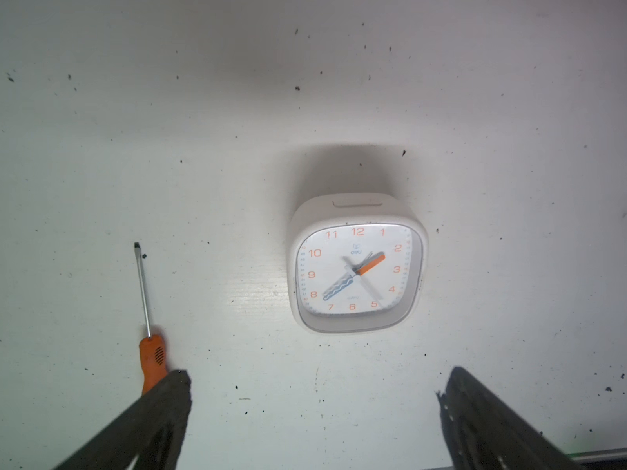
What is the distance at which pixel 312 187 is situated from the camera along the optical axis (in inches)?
7.59

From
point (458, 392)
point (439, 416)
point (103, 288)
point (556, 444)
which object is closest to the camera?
point (458, 392)

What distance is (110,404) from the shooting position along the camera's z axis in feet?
0.78

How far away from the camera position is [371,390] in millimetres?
256

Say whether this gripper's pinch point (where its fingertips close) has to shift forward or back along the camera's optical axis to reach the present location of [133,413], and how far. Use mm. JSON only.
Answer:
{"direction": "back", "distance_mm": 21}

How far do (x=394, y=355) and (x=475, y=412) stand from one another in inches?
7.06

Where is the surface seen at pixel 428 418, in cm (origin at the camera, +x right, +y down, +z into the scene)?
(12.0, 17.8, 27.4)

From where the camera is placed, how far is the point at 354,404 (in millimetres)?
259

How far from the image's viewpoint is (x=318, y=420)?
0.861 feet

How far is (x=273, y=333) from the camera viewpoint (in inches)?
8.97

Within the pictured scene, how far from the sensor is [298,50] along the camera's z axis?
167 mm

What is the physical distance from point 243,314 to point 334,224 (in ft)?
0.38

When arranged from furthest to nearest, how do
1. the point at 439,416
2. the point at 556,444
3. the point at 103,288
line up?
the point at 556,444 → the point at 439,416 → the point at 103,288

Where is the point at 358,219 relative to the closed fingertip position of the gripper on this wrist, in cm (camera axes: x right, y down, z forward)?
(2.5, -5.8, 6.4)

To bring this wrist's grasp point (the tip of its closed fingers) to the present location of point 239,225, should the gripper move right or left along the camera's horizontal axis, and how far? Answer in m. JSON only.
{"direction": "left", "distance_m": 0.057}

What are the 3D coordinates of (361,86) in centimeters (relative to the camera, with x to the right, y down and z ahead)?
(3.2, -9.4, 17.6)

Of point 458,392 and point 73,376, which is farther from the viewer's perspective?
point 73,376

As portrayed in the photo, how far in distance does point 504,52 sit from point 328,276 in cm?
18.7

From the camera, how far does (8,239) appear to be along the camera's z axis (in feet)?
0.62

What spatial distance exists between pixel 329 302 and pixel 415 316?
0.314ft

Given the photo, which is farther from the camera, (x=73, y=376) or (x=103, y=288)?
(x=73, y=376)

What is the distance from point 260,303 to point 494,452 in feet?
0.57

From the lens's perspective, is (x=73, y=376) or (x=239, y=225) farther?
(x=73, y=376)

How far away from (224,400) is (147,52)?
26.2cm

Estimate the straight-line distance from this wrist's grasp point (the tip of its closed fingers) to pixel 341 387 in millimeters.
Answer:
180

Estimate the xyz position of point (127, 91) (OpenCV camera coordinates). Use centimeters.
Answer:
(-11.7, -8.4, 16.7)

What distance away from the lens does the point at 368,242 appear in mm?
170
